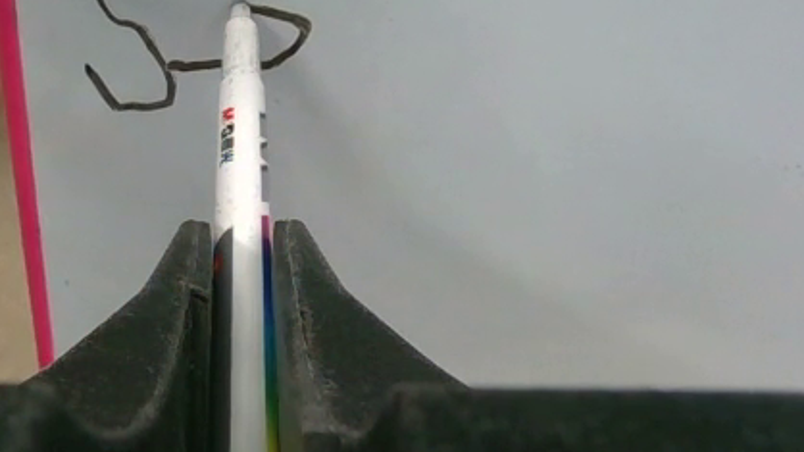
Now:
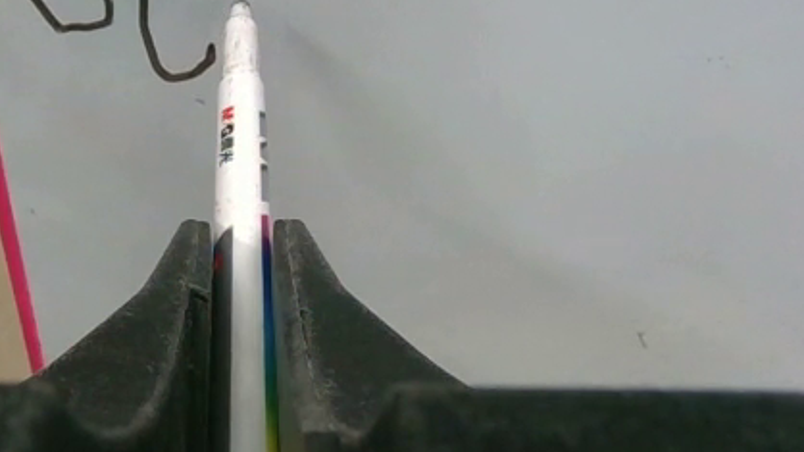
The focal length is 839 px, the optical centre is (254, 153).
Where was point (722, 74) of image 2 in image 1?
[795, 183]
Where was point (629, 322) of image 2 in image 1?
hidden
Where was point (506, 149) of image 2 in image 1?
[567, 244]
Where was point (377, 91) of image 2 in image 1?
[442, 183]
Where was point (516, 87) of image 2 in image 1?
[584, 186]
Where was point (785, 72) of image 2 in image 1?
out of view
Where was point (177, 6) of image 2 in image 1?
hidden
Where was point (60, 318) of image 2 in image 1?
hidden
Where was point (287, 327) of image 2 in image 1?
on the gripper
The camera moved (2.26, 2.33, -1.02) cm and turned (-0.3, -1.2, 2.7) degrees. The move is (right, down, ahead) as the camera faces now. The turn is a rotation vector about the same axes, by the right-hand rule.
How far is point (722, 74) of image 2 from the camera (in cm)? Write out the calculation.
Same point in image 1: (795, 183)
Lens distortion: small
With the camera's turn undone = (795, 183) rotated by (0.3, 1.2, -2.7) degrees = (821, 153)
Shift in x = 821 - 722 = 99 px
Pixels from centre = 821 - 254 = 567 px
Depth = (focal length × move right - pixels from centre × move ahead) / shift = (839 × 2.26 - 567 × (-1.02)) / 99 = (1896.14 - (-578.34)) / 99 = 2474.48 / 99 = 25.0 cm
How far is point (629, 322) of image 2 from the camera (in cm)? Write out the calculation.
Same point in image 1: hidden, so can't triangulate
Depth by eye ≈ 31.1 cm
